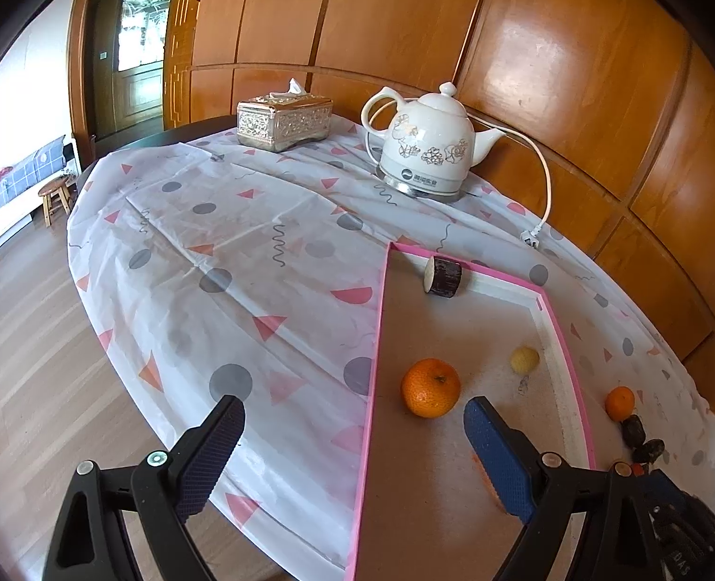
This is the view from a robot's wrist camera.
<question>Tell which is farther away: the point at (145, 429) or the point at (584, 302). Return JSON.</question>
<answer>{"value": "point at (584, 302)"}</answer>
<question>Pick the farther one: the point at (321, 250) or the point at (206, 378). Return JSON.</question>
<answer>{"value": "point at (321, 250)"}</answer>
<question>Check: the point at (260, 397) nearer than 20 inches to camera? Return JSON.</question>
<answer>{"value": true}</answer>
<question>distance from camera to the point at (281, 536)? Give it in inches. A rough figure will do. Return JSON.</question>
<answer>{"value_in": 5}</answer>
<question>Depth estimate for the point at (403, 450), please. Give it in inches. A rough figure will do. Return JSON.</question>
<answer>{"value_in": 6}</answer>
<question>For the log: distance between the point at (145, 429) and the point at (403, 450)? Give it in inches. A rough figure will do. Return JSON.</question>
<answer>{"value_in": 8}</answer>
